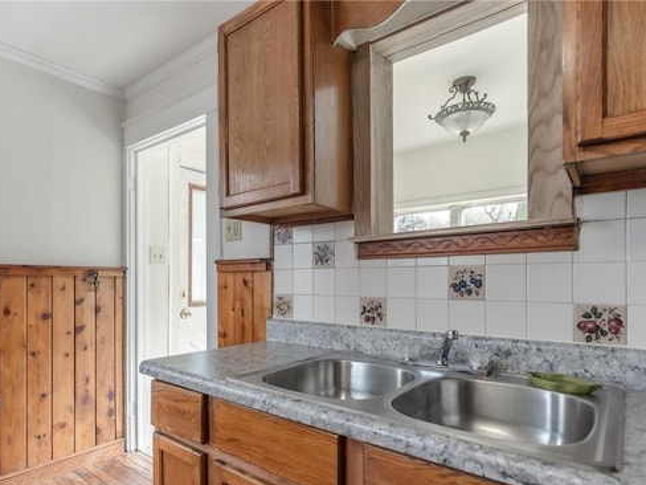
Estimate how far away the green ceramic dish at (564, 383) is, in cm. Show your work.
Endpoints: (527, 376), (599, 389)
Physical span ≈ 17.8 cm
Span in the image = √((599 - 527)² + (389 - 376)²) = 73 px
Focal length ≈ 400 px
Depth = focal length · physical span / span in the image = 400 · 17.8 / 73 = 97.5 cm
